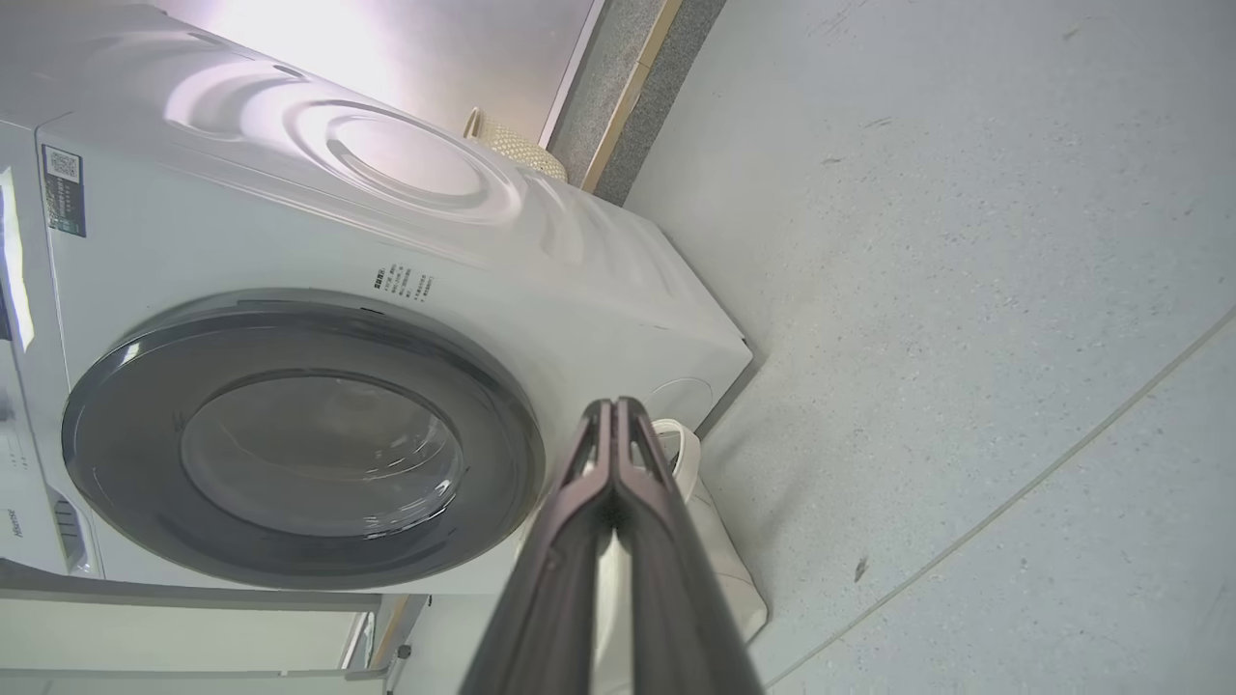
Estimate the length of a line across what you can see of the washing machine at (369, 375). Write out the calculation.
Actual size ≈ 67.3 cm
Endpoints: (364, 590), (377, 102)
Apparent size = √((377 - 364)² + (590 - 102)²) = 488 px
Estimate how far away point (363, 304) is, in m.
0.433
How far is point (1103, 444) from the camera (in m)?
0.343
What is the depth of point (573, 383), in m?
0.576
